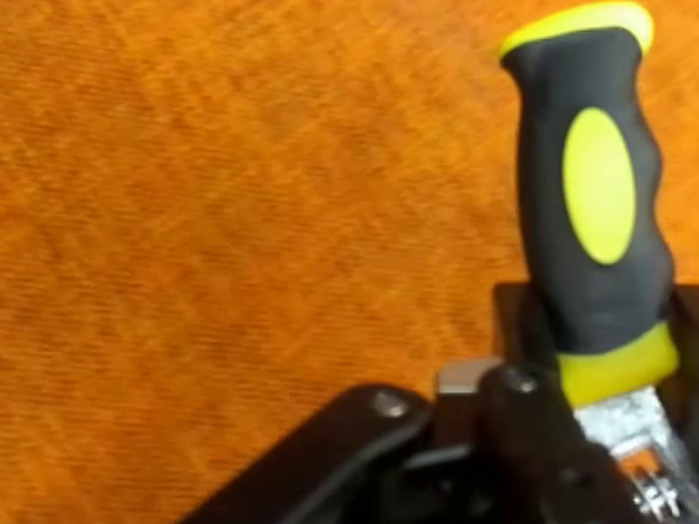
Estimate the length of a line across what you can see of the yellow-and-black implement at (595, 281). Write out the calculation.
True size ≈ 2.7 cm
Opposite edges: (527, 293), (672, 269)
Apparent size = sqrt((672 - 527)^2 + (293 - 269)^2) = 147 px
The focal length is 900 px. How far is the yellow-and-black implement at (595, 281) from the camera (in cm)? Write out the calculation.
Depth = focal length * true size / apparent size = 900 * 2.7 / 147 = 16.5 cm
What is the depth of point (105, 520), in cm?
21.8
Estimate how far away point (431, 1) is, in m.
0.28
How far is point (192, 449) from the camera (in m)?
0.23
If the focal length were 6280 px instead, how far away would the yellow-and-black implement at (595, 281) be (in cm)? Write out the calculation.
Depth = focal length * true size / apparent size = 6280 * 2.7 / 147 = 115.3 cm
